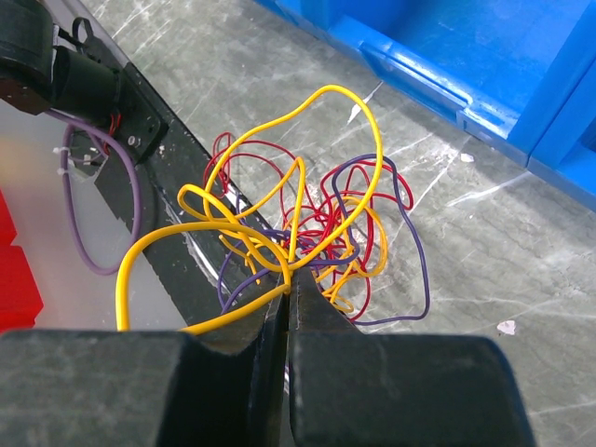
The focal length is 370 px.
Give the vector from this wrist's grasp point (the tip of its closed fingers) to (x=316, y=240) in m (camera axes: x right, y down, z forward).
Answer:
(0.013, -0.005, 0.120)

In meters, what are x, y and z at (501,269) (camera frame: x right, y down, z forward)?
(0.118, 0.029, 0.219)

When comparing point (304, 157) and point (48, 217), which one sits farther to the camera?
point (48, 217)

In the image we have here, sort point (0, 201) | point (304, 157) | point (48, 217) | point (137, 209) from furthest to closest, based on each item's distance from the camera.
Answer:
point (0, 201)
point (48, 217)
point (137, 209)
point (304, 157)

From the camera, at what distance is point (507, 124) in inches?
6.84

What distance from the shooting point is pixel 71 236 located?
428 millimetres

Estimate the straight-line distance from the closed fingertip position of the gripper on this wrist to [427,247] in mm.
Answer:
125

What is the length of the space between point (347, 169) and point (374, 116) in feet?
0.14

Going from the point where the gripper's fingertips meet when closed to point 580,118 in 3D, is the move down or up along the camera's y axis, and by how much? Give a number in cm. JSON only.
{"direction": "up", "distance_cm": 5.9}

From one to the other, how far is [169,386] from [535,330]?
23.2 cm

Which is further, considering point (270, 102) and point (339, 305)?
point (270, 102)

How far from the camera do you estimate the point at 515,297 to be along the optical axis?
0.701 ft

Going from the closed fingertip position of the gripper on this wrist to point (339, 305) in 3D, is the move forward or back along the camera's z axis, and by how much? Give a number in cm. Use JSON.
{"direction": "forward", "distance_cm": 11.3}

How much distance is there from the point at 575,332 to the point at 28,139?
0.64m

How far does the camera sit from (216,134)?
34.0 cm

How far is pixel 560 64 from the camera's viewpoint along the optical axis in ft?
0.44

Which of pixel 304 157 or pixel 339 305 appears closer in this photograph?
pixel 339 305

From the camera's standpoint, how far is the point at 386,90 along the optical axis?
266 mm

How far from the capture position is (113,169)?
0.40 metres

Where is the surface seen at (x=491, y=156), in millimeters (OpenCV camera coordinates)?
(117, -41, 228)

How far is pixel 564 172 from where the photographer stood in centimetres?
16.2

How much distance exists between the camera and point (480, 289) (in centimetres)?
22.3

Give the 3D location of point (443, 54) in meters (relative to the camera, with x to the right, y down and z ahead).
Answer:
(0.094, -0.114, 0.246)

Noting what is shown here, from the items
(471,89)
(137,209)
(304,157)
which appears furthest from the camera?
(137,209)

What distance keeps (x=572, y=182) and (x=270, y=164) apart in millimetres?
210

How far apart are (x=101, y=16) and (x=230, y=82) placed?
0.25 meters

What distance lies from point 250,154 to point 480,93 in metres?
0.19
